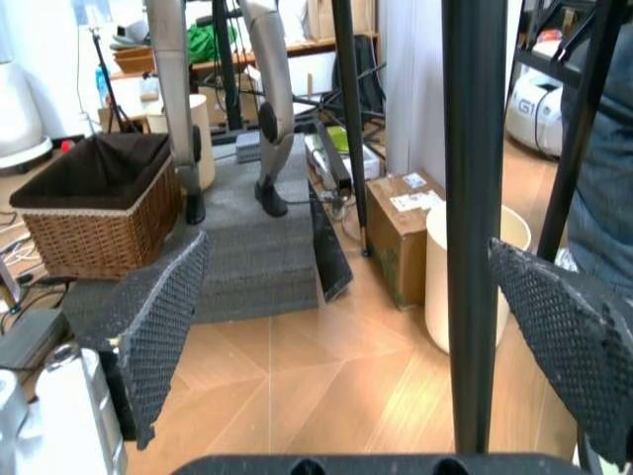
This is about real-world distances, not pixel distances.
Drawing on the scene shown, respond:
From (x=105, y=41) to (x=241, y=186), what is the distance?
60.01 inches

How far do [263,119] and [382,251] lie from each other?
492 millimetres

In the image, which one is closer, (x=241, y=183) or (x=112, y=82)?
(x=241, y=183)

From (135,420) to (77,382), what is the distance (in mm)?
19

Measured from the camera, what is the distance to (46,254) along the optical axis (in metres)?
0.967

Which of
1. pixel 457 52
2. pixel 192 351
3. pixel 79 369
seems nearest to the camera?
pixel 79 369

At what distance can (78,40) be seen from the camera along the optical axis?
2229 mm

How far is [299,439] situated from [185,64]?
2.654 feet

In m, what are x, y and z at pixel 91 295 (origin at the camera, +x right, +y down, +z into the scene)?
(-0.688, 0.130, 0.988)

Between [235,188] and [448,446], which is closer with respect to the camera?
[448,446]

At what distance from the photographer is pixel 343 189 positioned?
4.327 feet

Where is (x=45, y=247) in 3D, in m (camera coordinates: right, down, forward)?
(-0.805, 0.020, 0.958)

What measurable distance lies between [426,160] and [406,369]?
57.1 cm

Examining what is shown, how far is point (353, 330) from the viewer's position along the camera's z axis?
3.113ft

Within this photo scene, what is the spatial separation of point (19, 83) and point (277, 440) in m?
2.572

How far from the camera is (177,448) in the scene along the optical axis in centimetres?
74.7

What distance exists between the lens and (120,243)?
0.966 m

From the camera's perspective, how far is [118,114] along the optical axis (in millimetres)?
1944

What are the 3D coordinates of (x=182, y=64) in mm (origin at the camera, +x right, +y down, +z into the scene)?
(-369, -367, 899)

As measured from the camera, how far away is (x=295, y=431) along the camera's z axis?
752 mm

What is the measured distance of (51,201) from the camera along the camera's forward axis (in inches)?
35.62

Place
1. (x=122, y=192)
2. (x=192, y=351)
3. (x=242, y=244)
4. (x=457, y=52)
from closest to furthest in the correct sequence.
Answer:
(x=457, y=52) < (x=192, y=351) < (x=242, y=244) < (x=122, y=192)

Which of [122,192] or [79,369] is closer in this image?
[79,369]
